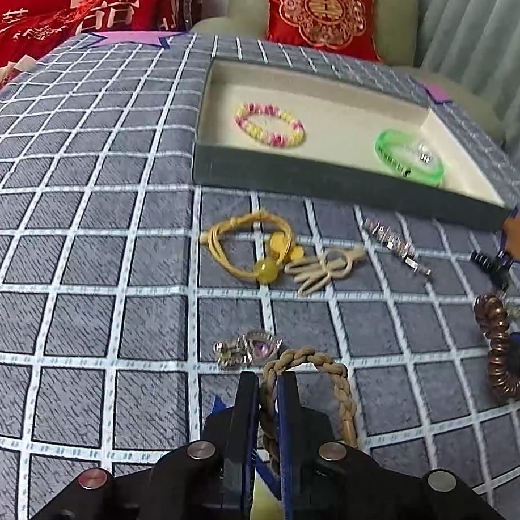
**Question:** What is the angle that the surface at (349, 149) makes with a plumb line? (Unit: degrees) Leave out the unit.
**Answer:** 90

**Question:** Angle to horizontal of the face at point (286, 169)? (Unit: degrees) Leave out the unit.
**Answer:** 88

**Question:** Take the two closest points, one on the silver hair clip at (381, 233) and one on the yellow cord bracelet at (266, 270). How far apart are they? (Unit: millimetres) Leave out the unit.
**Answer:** 65

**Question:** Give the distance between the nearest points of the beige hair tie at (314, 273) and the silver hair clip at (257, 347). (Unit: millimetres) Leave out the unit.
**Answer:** 34

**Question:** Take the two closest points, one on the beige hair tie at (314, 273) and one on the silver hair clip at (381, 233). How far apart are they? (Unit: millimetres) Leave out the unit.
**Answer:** 28

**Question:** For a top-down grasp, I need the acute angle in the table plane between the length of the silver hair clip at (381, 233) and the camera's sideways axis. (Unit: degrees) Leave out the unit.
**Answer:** 45

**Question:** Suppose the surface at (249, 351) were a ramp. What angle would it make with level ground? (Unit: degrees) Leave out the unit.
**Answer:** 0

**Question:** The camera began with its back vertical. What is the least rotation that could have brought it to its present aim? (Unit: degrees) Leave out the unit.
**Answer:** 48

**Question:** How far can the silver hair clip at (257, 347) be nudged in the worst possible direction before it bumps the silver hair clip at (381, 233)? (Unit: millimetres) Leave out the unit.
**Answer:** 114

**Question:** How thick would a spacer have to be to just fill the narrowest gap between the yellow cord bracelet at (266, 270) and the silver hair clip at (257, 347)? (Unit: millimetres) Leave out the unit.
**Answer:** 30

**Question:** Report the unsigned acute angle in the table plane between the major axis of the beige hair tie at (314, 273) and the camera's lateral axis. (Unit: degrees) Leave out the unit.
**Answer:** 33

